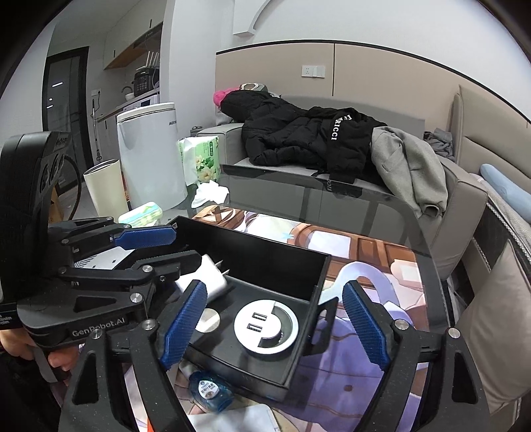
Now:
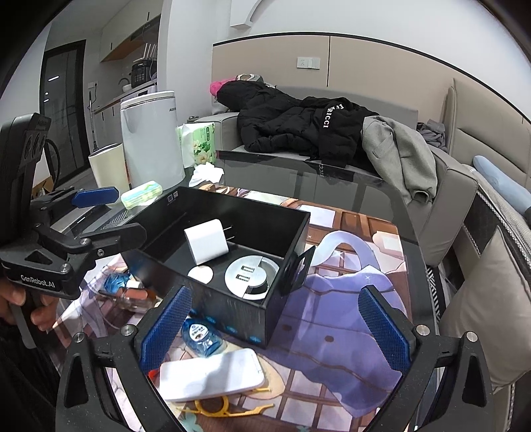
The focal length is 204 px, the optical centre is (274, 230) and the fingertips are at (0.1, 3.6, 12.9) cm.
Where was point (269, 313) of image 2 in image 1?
[292, 373]
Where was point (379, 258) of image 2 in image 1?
[398, 292]
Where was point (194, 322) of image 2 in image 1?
[203, 377]
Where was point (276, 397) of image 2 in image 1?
out of view
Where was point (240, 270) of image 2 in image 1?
[251, 317]
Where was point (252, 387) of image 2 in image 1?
out of view
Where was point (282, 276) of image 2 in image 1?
[306, 335]
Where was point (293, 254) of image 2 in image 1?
[315, 305]
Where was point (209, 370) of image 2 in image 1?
[222, 425]
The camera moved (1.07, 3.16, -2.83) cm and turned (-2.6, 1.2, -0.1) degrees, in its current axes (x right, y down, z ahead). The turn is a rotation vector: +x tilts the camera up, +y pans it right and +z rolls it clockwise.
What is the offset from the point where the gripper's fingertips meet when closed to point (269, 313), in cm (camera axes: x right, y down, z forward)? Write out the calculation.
In image 1: (292, 373)
Lens distortion: too large to triangulate
Depth: about 12.8 cm
Right of the camera: about -0.4 cm
Down from the camera: about 5.5 cm
Offset = (right, down, depth) - fingertips = (-0.4, 5.5, 12.8) - (0.1, 3.6, 12.9) = (-0.5, 1.9, -0.1) cm
Is that point where the fingertips would close? maybe
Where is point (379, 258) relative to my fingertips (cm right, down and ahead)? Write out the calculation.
In image 1: (398, 292)
Lens distortion: too large to triangulate
Depth: about 25.5 cm
Right of the camera: about 14.5 cm
Down from the camera: about 3.8 cm
Offset = (right, down, depth) - fingertips = (14.5, 3.8, 25.5) - (0.1, 3.6, 12.9) = (14.4, 0.2, 12.6) cm
Is that point where the fingertips would close? no
